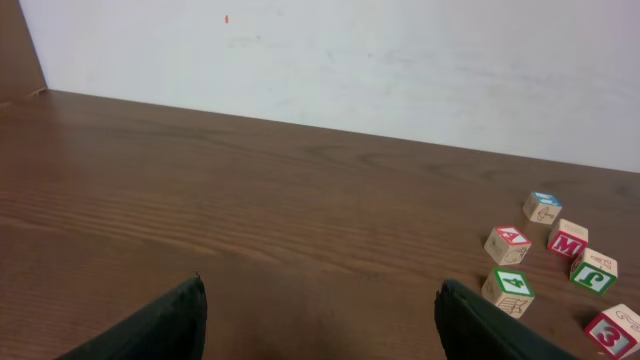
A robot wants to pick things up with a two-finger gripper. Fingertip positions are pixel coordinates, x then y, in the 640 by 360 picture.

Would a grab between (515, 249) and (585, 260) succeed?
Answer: No

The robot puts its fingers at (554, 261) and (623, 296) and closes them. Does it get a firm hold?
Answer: Yes

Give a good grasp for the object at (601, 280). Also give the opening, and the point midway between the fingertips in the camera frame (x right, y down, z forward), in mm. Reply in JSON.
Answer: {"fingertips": [[559, 262], [616, 289]], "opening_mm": 53, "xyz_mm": [285, 103, 347]}

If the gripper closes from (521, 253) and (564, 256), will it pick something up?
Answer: No

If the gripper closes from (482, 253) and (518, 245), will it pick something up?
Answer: Yes

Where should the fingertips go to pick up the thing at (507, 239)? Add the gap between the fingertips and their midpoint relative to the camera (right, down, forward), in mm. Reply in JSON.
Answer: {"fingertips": [[471, 248], [534, 251]], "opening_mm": 78, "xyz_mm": [205, 79, 366]}

